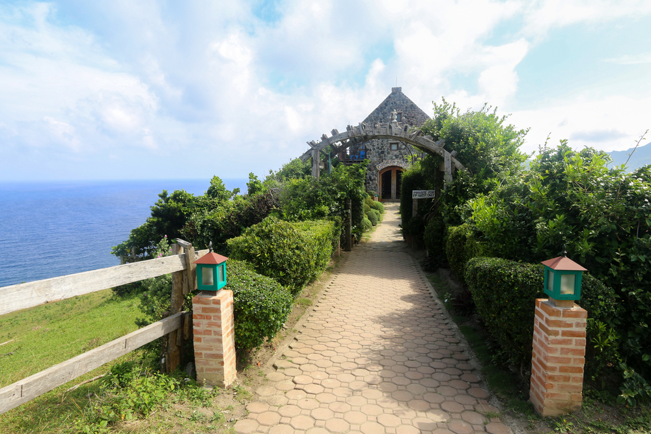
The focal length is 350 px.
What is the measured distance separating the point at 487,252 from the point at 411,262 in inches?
213

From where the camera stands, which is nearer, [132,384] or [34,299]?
[34,299]

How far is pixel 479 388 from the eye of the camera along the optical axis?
3.76m

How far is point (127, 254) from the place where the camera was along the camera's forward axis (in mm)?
14227

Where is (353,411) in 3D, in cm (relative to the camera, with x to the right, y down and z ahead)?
(27, 190, 338)

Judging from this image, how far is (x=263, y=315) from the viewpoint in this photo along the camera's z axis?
381cm

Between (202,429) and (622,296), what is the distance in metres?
4.28

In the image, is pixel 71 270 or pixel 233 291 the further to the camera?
pixel 71 270

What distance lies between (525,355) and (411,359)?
1355mm

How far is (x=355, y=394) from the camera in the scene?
12.0ft

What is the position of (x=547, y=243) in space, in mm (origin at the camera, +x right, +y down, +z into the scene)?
(2657, 311, 4133)

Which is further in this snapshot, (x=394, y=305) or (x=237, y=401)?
(x=394, y=305)

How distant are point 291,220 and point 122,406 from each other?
601cm

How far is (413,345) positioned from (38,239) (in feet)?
161

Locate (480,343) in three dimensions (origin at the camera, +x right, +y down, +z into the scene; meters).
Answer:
(2.10, 1.71, 4.68)

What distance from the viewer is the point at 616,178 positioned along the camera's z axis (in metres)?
3.82

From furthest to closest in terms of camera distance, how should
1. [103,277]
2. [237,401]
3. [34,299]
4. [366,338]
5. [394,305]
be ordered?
[394,305]
[366,338]
[237,401]
[103,277]
[34,299]

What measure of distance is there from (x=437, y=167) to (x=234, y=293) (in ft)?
28.2

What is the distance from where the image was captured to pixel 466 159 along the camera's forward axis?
945 cm

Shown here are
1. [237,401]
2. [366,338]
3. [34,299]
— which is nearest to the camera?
[34,299]

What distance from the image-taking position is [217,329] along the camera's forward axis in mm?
3465

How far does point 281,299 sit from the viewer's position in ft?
13.4

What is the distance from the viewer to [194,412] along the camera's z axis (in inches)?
126
